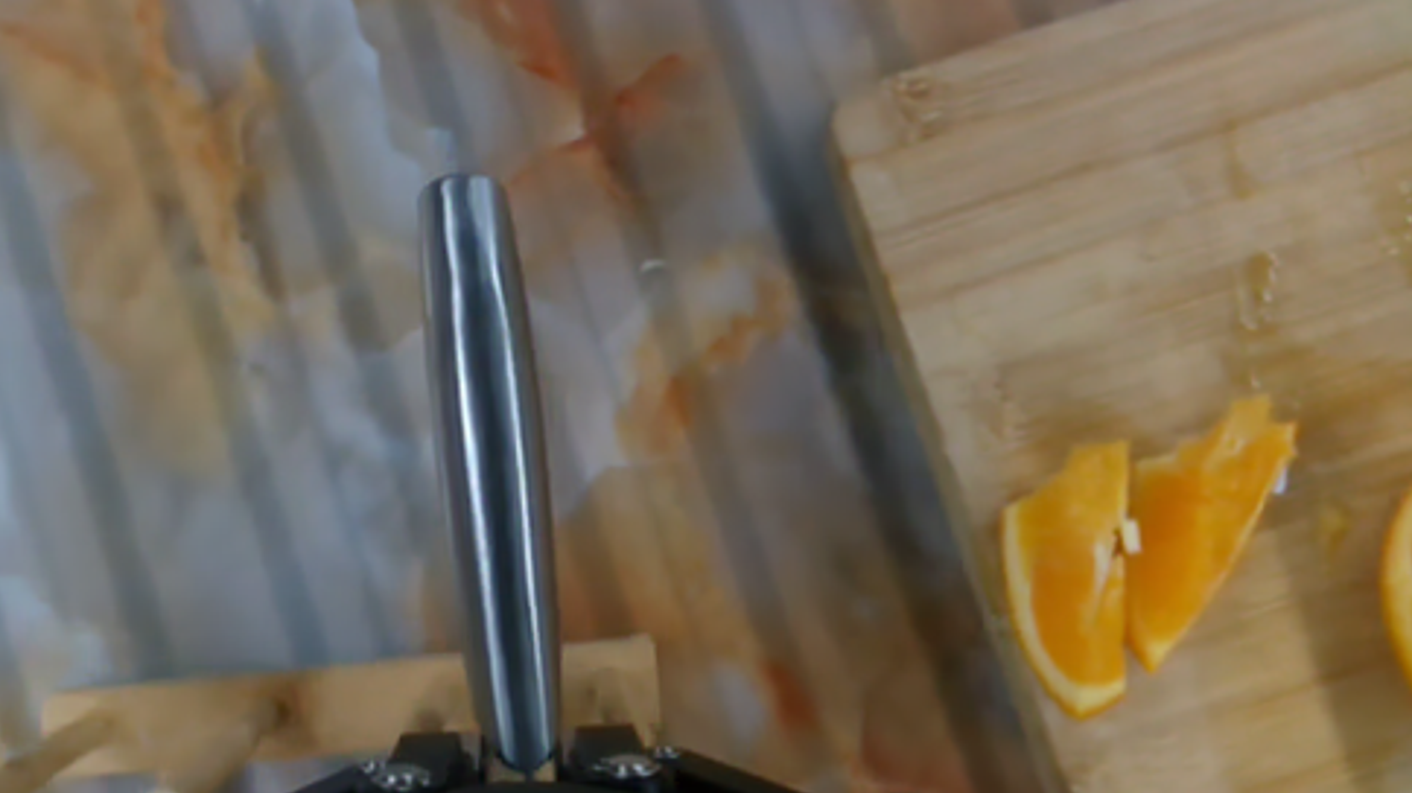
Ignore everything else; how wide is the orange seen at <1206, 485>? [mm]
31 millimetres
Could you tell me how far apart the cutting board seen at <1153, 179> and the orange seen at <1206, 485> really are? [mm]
82 millimetres
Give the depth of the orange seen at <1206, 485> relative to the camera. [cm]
31.2 centimetres
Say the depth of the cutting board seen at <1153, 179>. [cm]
34.1 centimetres
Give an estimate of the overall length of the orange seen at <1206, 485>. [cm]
6.1 centimetres
